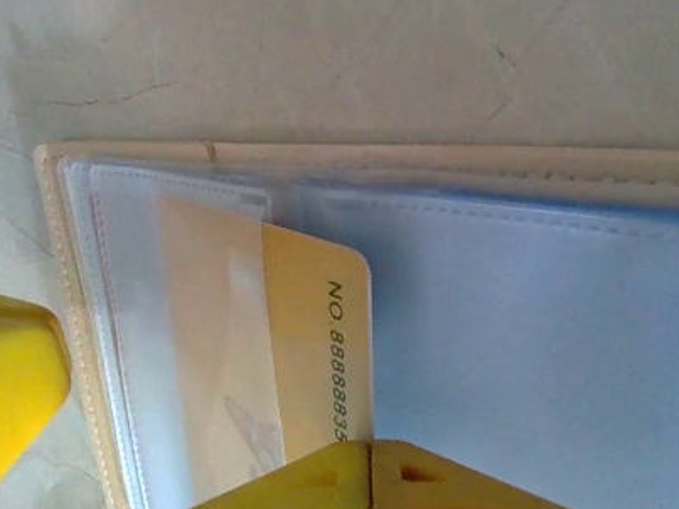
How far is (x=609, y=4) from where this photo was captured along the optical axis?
0.071 meters

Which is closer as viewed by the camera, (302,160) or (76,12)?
(302,160)

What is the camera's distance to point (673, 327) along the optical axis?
7.5cm

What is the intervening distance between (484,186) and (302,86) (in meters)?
0.033

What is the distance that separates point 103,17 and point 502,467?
0.106 metres

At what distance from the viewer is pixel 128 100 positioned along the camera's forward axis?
0.128 meters

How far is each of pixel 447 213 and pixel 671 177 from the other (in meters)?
0.028

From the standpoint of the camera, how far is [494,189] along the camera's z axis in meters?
0.086

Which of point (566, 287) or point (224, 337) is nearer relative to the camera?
point (566, 287)

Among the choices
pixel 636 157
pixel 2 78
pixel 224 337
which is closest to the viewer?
pixel 636 157

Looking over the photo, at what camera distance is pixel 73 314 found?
168 mm

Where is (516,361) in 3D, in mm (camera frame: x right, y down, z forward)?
(24, 14, 89)

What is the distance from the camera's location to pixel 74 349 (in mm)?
174

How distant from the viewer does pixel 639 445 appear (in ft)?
0.271

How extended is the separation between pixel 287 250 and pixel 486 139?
0.118 ft

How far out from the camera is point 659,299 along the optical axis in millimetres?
75

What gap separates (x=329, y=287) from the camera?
9.8 centimetres

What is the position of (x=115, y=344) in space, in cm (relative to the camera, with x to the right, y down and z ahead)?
(-5.3, 2.1, 16.1)

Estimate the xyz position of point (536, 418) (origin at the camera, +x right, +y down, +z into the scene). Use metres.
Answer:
(0.027, 0.022, 0.090)

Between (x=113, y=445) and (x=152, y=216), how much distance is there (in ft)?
0.251

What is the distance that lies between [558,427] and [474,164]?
0.037 m

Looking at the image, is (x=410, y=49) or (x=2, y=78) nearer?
(x=410, y=49)

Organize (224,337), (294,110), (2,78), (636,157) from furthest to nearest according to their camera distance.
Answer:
(2,78) > (224,337) > (294,110) > (636,157)
